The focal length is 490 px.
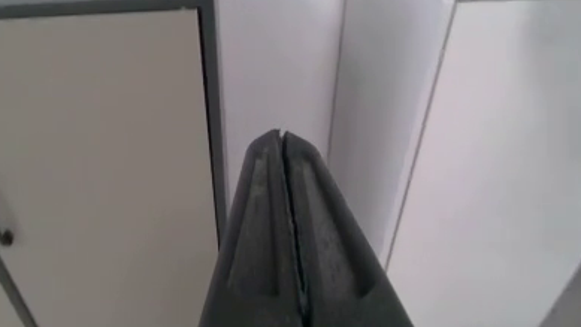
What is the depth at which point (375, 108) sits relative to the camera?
1.812 feet

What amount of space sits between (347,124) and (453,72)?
0.28m

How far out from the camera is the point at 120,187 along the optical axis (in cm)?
44.9

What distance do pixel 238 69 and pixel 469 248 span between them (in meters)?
0.38

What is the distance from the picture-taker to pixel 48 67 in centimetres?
36.4

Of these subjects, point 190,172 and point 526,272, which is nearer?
point 190,172

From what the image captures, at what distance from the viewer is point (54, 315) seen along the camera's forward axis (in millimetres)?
580

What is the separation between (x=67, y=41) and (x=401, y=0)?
0.29 meters

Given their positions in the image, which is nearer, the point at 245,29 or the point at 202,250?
the point at 202,250

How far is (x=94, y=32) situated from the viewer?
0.35 metres

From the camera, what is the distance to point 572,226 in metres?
0.58

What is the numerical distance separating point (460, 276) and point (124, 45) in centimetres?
47.6

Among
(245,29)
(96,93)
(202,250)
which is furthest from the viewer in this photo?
(245,29)

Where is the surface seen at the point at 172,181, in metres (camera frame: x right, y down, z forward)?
(-0.109, 0.016, 0.448)

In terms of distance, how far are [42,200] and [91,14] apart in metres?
0.20

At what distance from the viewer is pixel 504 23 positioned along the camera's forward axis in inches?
15.21

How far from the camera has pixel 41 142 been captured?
1.336ft

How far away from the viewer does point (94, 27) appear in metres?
0.35

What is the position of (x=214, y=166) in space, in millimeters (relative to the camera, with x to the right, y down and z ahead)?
(-70, 2, 443)

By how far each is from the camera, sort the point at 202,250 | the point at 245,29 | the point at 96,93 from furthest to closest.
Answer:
the point at 245,29 → the point at 202,250 → the point at 96,93

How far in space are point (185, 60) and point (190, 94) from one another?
30mm

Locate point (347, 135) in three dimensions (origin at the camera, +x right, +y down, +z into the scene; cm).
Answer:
(7.3, -3.9, 68.1)

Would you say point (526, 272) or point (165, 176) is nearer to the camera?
point (165, 176)
